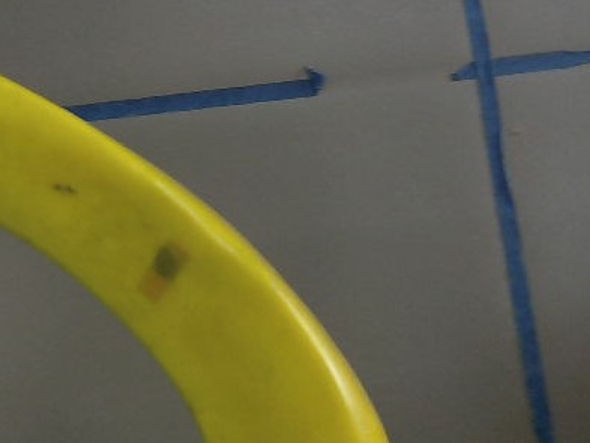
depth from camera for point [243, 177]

~37.4 cm.

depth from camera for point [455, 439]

~36.5 cm.

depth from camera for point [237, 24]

~38.1 cm.

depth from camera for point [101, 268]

~12.9 cm.

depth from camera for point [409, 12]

~38.5 cm.

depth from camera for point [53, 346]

~36.2 cm.

